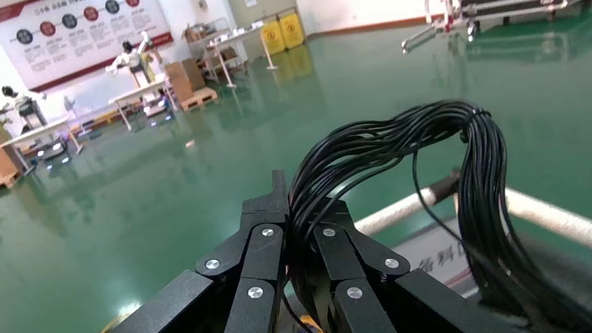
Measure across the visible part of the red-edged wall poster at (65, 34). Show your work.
Physical size ≈ 381.6 cm
Edges: (6, 52), (160, 6)
Apparent size = sqrt((160 - 6)^2 + (52 - 6)^2) = 161 px
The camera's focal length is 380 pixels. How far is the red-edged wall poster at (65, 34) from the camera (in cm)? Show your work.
Depth = focal length * physical size / apparent size = 380 * 381.6 / 161 = 900.7 cm
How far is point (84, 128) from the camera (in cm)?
932.4
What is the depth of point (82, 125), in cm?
931.1
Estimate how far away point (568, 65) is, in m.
4.343
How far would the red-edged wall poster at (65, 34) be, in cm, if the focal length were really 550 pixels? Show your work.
Depth = focal length * physical size / apparent size = 550 * 381.6 / 161 = 1303.6 cm
